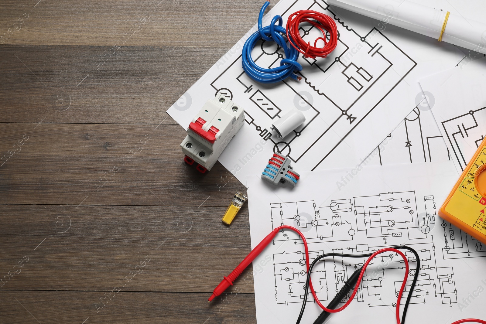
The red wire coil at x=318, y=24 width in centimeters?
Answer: 6.4
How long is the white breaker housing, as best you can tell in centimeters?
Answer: 8.1
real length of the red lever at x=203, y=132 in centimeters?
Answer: 3.0
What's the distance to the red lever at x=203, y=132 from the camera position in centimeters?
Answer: 50.2
